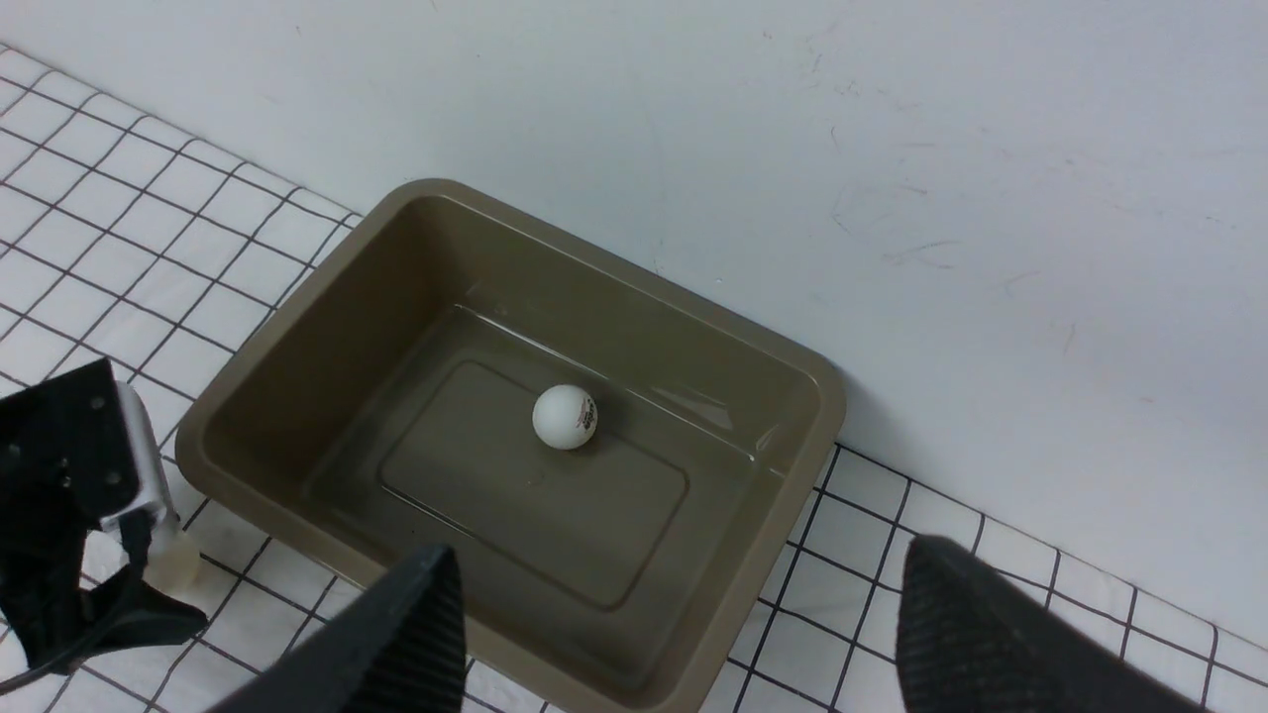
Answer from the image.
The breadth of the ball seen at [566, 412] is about 0.04 meters.
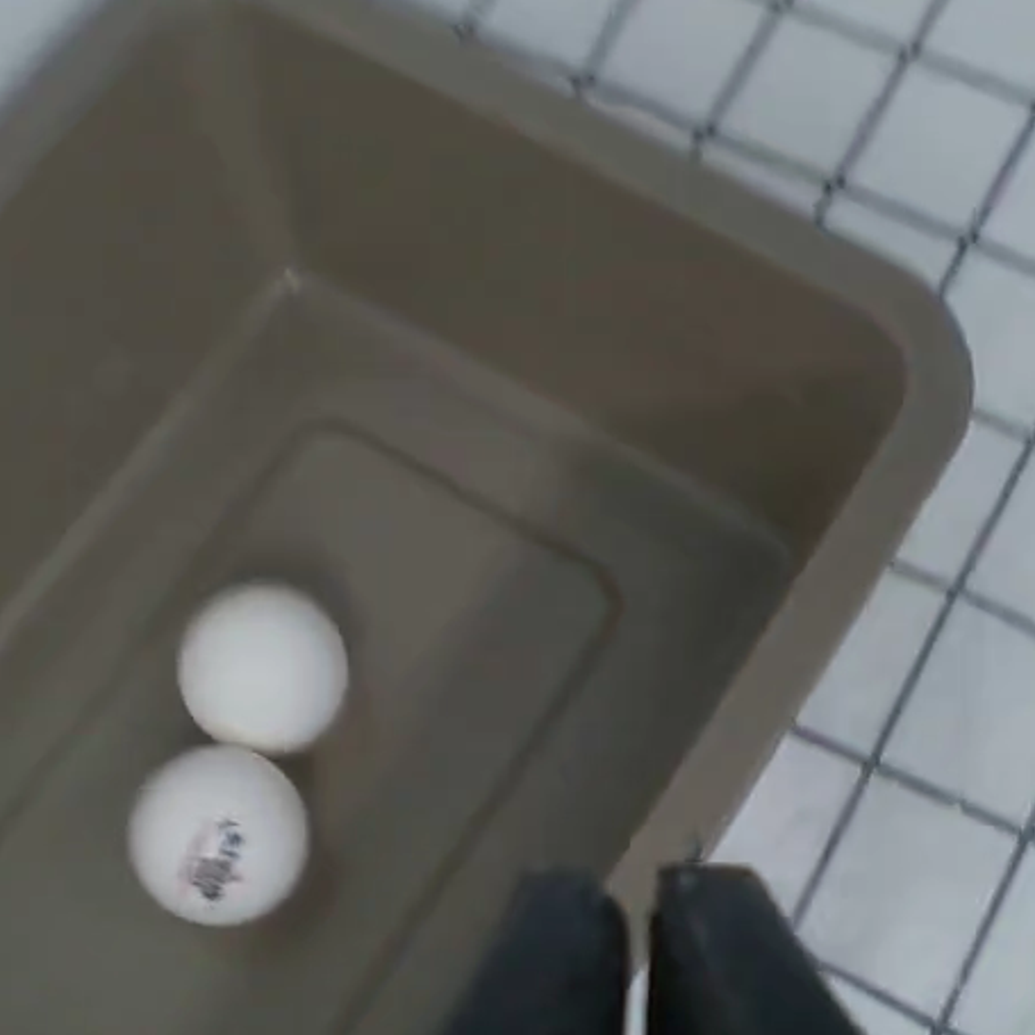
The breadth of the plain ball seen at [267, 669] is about 0.04 meters.
